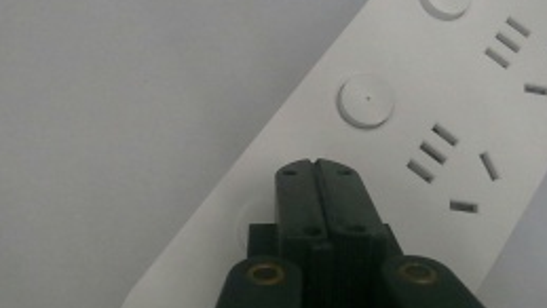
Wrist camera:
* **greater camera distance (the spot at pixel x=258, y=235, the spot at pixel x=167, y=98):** spot at pixel x=167, y=98
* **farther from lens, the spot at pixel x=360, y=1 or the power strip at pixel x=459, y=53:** spot at pixel x=360, y=1
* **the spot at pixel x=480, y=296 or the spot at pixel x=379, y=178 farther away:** spot at pixel x=480, y=296
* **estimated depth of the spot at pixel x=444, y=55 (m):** 0.132
